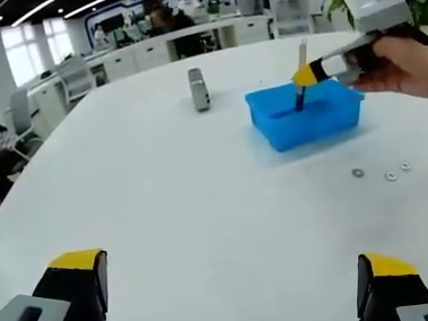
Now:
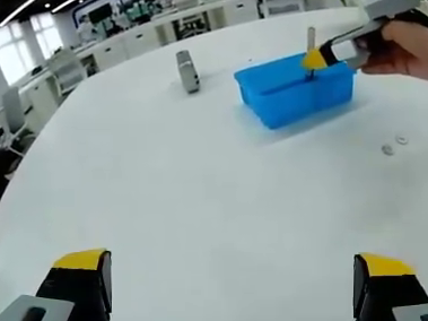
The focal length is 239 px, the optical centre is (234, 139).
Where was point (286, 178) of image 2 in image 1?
[291, 200]
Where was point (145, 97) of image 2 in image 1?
[155, 112]
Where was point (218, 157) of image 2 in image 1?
[226, 177]
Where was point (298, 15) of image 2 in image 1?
[307, 37]
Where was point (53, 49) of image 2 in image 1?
[64, 55]
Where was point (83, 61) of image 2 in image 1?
[92, 70]
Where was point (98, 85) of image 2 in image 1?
[108, 96]
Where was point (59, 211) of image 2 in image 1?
[64, 218]
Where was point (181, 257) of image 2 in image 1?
[186, 271]
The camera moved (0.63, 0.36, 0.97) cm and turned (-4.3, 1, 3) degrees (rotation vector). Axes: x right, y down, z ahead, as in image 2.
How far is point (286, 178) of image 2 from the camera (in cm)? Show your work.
Same point in image 1: (291, 200)
Lens distortion: small
Without the rotation = (291, 200) rotated by (4.3, -1, -3) degrees = (288, 178)
Parallax in x = 288 − 286 = 2 px, too small to triangulate
Depth ≈ 25.7 cm
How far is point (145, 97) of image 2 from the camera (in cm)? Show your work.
Same point in image 1: (155, 112)
Lens distortion: too large to triangulate
Depth ≈ 53.7 cm
